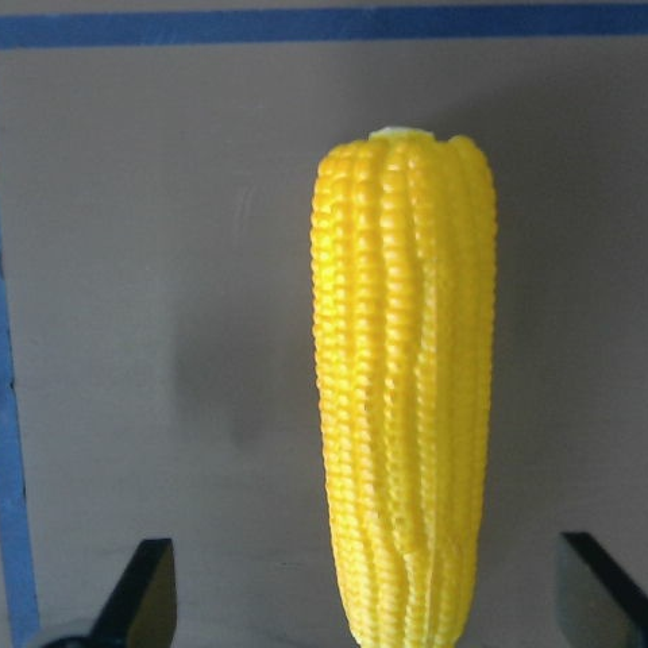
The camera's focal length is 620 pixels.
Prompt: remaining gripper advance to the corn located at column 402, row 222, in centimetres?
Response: 1.0 cm

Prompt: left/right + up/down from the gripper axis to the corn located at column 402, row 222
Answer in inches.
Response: Right 0.4 in, up 3.3 in

